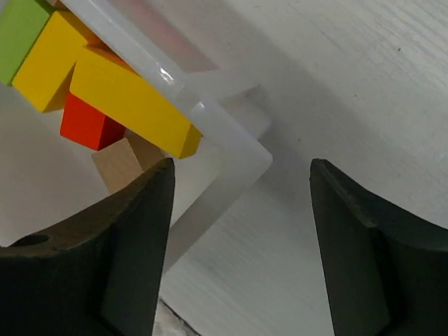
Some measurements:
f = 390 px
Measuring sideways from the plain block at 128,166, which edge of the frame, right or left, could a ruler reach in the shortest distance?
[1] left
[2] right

[1]

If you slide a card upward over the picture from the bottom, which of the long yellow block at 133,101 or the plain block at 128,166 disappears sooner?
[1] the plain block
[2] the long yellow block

[1]

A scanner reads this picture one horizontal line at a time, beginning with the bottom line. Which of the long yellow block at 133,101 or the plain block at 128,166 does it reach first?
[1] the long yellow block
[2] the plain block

[2]

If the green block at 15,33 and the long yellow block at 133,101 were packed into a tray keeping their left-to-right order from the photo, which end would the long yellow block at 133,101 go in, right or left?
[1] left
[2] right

[2]

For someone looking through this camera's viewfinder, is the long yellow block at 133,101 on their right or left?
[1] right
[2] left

[2]

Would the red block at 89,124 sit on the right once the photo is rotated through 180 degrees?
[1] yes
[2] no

[1]

